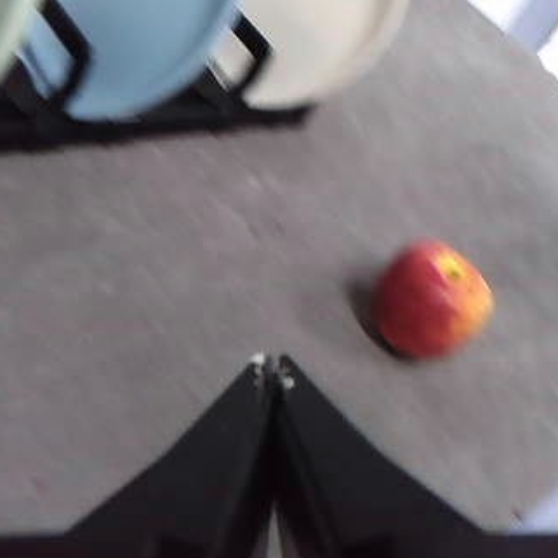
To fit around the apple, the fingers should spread 7 cm.
